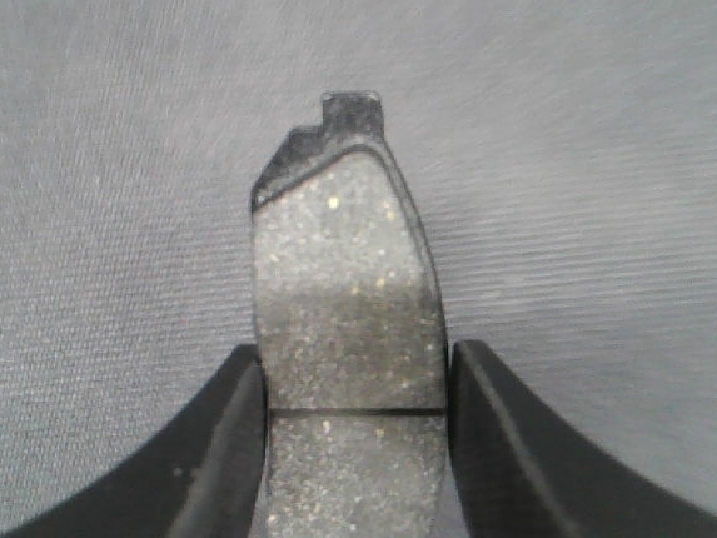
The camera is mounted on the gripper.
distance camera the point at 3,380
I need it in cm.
16.8

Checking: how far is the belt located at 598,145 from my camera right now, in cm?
16.4

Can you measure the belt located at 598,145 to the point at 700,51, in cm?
3.7

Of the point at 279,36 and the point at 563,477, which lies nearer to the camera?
point at 563,477

